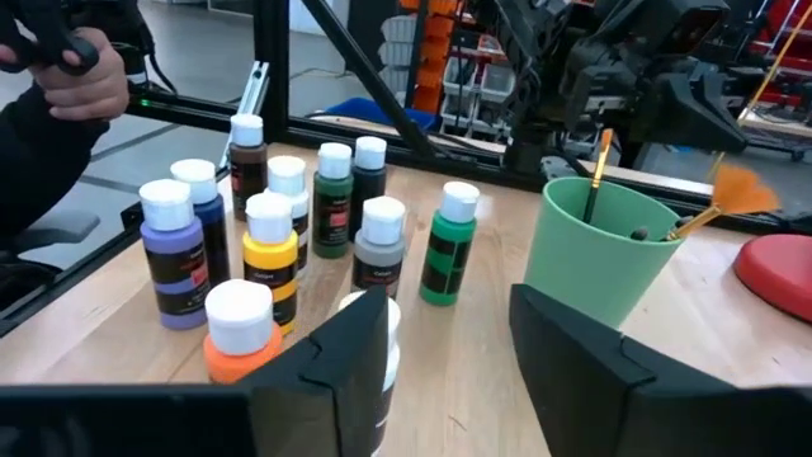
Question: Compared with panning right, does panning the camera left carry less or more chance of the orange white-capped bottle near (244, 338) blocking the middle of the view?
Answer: More.

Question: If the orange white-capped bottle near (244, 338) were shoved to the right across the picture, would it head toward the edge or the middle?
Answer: The middle.

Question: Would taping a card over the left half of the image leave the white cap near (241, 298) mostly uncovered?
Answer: No.

